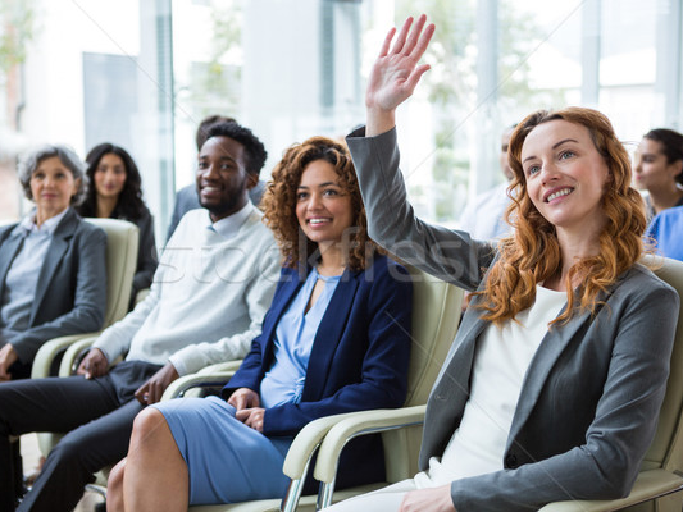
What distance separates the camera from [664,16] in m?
4.52

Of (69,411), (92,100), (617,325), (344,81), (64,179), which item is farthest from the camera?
(344,81)

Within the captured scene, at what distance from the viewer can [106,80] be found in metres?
4.37

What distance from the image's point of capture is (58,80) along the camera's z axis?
4.19 meters

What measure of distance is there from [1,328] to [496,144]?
331 centimetres

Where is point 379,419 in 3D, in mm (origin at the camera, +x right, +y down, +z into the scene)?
(84, 357, 1637)

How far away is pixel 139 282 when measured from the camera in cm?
336

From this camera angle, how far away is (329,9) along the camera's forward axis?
5.23 m

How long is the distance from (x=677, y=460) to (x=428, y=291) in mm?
694

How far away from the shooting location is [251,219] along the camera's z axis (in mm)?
2419

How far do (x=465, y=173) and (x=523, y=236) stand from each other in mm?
3619

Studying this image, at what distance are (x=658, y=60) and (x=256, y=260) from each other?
132 inches

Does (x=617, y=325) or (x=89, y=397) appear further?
(x=89, y=397)

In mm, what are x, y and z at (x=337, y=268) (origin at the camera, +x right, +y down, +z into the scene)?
(-10, 32, 1956)

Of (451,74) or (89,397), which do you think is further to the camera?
(451,74)

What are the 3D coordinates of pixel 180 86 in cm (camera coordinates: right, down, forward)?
(-98, -103, 451)

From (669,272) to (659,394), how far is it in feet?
0.91

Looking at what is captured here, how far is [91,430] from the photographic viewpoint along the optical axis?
6.43 feet

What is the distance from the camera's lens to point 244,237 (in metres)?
2.38

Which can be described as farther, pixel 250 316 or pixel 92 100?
pixel 92 100

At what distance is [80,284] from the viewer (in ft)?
8.58

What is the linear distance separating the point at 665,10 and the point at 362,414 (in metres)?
3.88

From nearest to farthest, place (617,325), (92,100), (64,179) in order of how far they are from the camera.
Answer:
1. (617,325)
2. (64,179)
3. (92,100)
